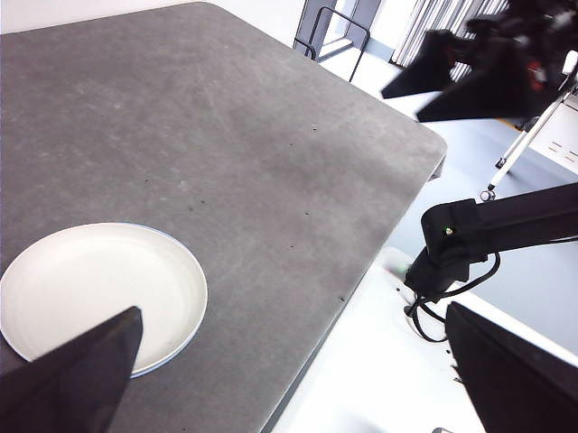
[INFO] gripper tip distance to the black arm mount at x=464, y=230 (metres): 0.444
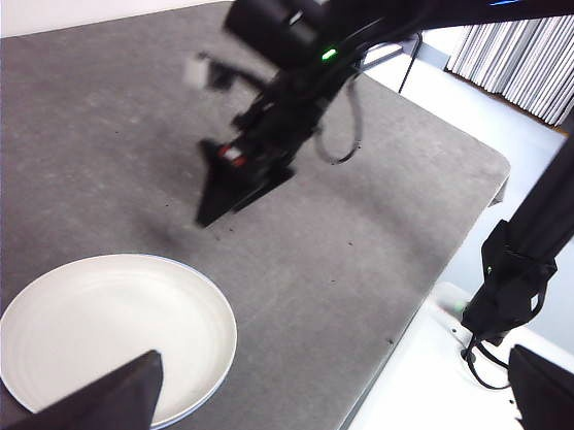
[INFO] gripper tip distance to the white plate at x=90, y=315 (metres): 0.428
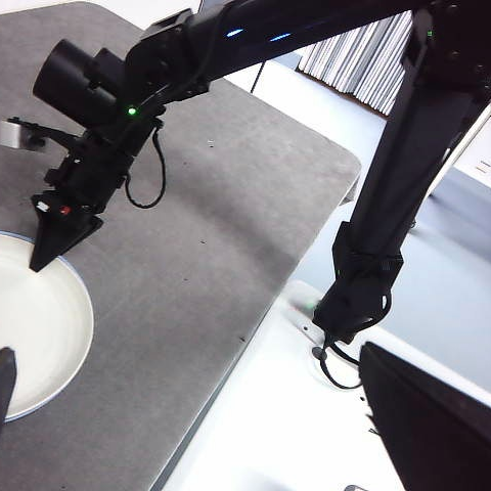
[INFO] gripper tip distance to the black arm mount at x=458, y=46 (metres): 0.373
